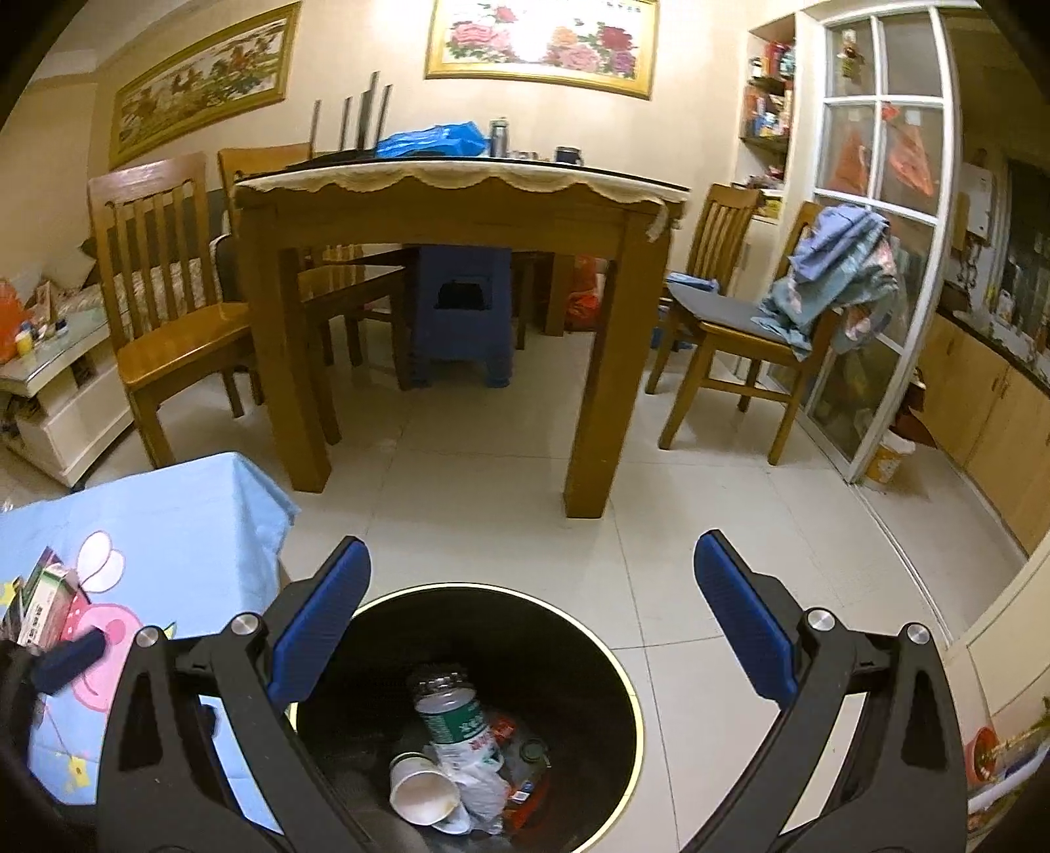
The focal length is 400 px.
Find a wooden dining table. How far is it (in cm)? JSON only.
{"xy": [453, 217], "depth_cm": 58.5}
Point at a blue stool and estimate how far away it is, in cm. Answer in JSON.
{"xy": [457, 315], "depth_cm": 129.7}
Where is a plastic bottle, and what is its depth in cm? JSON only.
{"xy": [453, 716], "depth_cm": 29.2}
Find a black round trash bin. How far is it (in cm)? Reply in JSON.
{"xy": [611, 709], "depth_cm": 23.9}
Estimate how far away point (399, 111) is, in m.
1.550
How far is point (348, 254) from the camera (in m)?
1.435
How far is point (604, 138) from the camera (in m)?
1.684
